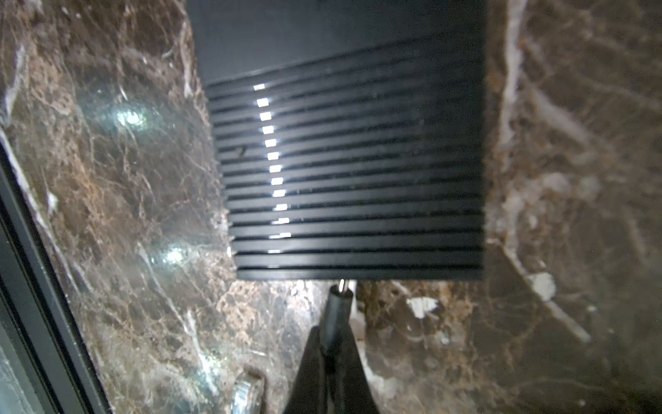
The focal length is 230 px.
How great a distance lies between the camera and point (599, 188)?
0.068 meters

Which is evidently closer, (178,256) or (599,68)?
(599,68)

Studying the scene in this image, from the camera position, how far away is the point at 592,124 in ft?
0.214

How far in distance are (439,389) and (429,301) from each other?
0.038 m

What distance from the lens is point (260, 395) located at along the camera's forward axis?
11.3 cm

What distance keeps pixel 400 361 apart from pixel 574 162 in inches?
3.44

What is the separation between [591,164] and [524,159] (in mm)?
17

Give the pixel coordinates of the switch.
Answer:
(351, 179)

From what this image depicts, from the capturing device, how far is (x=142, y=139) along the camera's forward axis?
97 millimetres

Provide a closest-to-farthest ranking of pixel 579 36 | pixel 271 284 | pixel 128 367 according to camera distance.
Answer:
pixel 579 36 < pixel 271 284 < pixel 128 367

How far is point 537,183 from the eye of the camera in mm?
71

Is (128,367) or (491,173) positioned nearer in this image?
(491,173)

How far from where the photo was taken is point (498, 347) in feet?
0.278

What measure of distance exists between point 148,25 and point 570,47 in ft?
0.447

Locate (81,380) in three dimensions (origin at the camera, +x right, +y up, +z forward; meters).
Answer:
(-0.152, -0.100, 0.141)

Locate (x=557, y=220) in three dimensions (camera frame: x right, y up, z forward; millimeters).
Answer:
(71, -4, 72)

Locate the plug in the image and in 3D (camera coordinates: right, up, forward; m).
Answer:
[334, 311], at (0.001, -0.032, 0.073)

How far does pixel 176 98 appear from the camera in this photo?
0.090 m

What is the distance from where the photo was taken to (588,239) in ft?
0.235
